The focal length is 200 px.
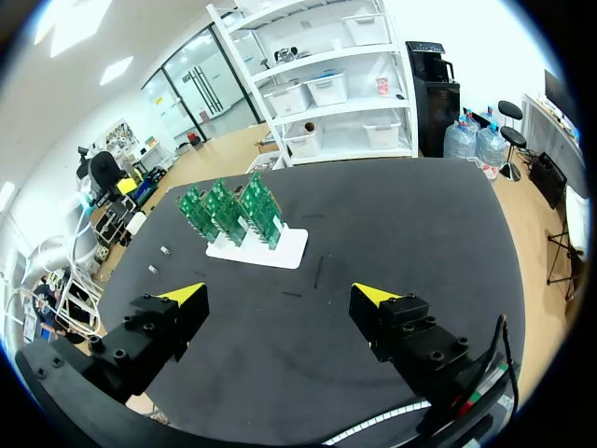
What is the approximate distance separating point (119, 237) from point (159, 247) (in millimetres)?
2293

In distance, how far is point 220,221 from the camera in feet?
1.04

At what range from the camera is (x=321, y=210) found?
38.7 centimetres

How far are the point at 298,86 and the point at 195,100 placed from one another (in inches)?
117.36

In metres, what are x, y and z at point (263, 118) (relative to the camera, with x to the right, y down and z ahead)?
(-0.403, -1.802, 3.225)

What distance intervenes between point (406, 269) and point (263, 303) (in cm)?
22.8

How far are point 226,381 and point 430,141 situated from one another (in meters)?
1.80

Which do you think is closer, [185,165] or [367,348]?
[367,348]

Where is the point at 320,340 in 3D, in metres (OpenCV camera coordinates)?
(0.046, 0.165, 0.226)

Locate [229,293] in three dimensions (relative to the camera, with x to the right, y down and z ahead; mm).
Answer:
(-104, 138, 331)

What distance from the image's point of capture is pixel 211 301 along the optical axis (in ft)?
1.08

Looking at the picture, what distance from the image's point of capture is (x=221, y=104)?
3.12 meters

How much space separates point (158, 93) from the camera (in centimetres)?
290.6

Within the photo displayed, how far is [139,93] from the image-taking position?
9.050ft

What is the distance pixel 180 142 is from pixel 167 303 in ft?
16.02

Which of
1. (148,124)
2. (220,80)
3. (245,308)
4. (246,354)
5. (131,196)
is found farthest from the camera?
(148,124)

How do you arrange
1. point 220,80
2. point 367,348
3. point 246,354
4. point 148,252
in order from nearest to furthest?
point 367,348 < point 246,354 < point 148,252 < point 220,80

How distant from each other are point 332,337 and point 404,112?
1.75 m

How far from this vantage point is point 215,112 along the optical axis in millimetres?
3264

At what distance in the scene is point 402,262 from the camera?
0.25m

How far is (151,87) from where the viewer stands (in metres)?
2.76

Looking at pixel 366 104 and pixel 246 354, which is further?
pixel 366 104
